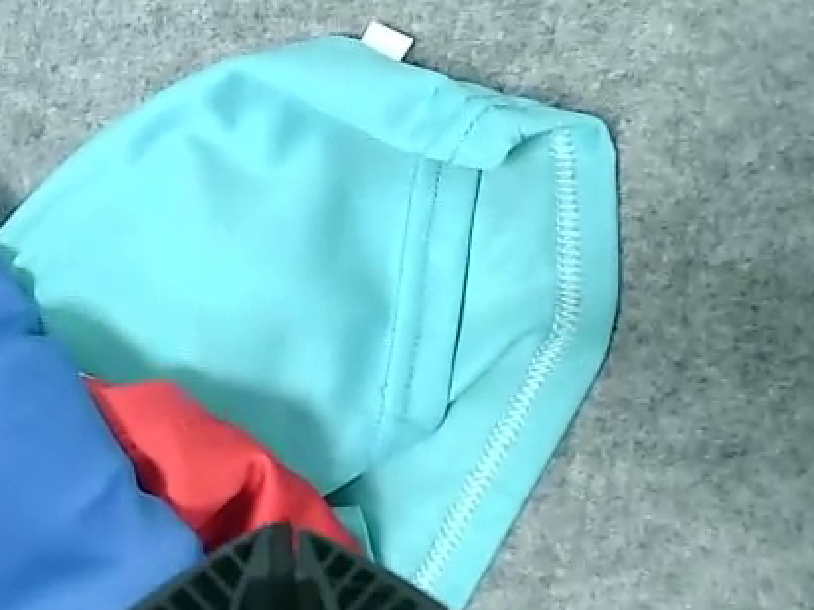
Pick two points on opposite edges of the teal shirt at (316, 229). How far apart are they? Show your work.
Real size: about 13.3 cm
Opposite edges: (135, 113), (580, 400)
Size in the image = sqrt((580 - 135)^2 + (400 - 113)^2) = 530 px
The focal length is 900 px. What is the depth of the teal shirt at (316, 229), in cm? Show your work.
Depth = focal length * real size / size in the image = 900 * 13.3 / 530 = 22.6 cm
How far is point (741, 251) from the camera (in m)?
0.220
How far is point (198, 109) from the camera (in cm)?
22.7
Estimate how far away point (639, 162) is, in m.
0.219
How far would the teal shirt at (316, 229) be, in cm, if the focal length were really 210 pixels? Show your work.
Depth = focal length * real size / size in the image = 210 * 13.3 / 530 = 5.3 cm
